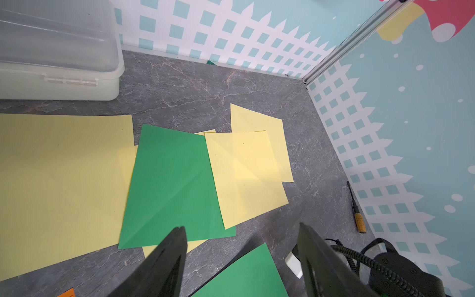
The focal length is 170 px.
Along where the gripper points, the separation between its tips and the white lidded box near (56, 51) is 5.9 inches.
The sideways correction needed to align the end effector with the white lidded box near (56, 51) is 8.2 inches to the left.
